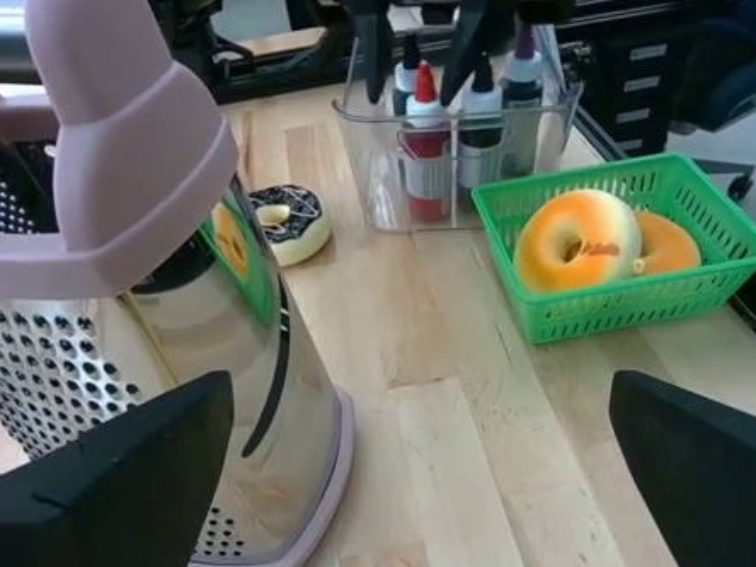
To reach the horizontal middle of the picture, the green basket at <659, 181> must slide left.
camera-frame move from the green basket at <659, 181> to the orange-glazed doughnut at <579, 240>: 7.3 centimeters left, 4.6 centimeters down and 4.2 centimeters back
